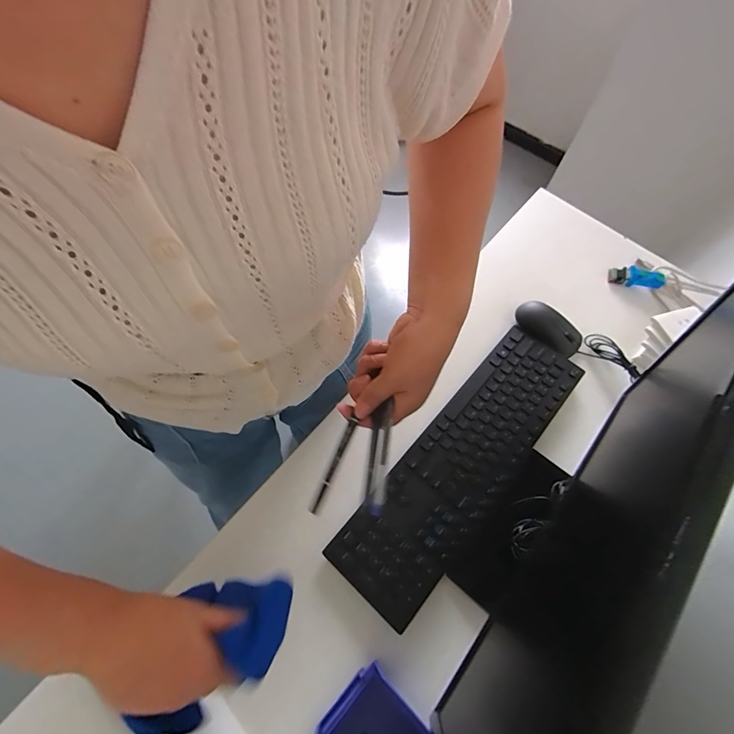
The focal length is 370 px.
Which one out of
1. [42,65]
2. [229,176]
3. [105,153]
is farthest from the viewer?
[229,176]

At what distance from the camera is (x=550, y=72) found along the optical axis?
1.334 meters

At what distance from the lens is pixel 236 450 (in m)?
0.532

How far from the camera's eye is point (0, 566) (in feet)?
0.841

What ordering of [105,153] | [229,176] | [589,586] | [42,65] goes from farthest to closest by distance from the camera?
[589,586] → [229,176] → [105,153] → [42,65]

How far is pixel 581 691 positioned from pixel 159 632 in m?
0.394

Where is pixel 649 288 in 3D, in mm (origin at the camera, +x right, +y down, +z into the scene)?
(504, -140, 654)

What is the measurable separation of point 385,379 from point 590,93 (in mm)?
1447

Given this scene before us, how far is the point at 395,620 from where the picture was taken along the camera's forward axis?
0.421m

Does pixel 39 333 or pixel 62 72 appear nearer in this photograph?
pixel 62 72

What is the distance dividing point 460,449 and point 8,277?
0.476 m

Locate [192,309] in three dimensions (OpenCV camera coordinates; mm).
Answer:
(-98, -32, 206)

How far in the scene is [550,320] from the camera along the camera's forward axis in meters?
0.594

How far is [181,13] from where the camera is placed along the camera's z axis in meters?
0.125

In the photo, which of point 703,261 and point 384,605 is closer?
point 384,605

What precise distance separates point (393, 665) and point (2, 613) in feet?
1.165

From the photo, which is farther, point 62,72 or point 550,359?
point 550,359

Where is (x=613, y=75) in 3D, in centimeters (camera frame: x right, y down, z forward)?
(70.7, -83.8, 105.4)

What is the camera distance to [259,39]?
0.143m

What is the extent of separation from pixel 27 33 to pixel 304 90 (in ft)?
0.321

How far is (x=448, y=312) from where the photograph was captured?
324mm

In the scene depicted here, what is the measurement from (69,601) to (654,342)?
768 millimetres

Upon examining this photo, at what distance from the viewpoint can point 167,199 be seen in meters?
0.164
